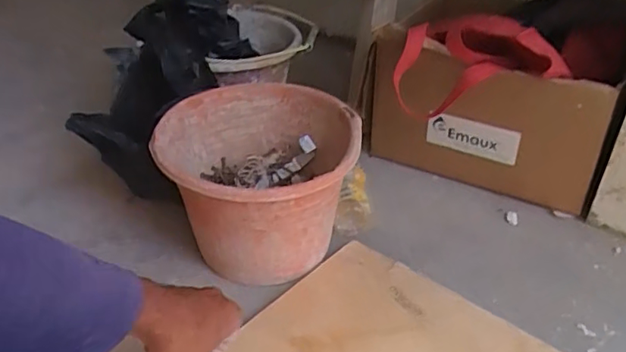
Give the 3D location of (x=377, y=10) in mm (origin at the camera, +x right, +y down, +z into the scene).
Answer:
(119, -303, 1063)

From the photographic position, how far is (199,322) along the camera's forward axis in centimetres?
51.9

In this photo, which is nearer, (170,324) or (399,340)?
(170,324)

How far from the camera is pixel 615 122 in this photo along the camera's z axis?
31.96 inches

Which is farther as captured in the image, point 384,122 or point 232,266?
point 384,122

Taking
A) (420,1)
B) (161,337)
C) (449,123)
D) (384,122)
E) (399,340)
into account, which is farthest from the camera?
(420,1)

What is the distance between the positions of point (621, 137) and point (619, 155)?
1.12 inches

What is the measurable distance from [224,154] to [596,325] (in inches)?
22.02

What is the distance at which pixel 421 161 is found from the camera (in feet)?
3.30

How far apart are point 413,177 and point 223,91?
353mm

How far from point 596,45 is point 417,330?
0.62 m

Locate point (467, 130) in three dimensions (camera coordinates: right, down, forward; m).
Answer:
(0.246, -0.073, 0.924)

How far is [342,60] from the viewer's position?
1.43 metres

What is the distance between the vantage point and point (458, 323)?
720 mm

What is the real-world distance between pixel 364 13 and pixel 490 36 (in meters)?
0.29

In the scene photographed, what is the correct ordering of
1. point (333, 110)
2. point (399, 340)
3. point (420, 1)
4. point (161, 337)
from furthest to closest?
point (420, 1) > point (333, 110) > point (399, 340) > point (161, 337)

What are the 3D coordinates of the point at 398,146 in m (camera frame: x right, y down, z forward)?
(0.150, -0.051, 1.021)

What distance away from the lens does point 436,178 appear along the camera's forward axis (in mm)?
990

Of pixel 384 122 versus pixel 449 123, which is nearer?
pixel 449 123

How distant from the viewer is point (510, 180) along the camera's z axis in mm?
941

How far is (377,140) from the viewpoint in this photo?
1.05 meters

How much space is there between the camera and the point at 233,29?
3.472 ft

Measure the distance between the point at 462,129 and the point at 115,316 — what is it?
65.5 cm
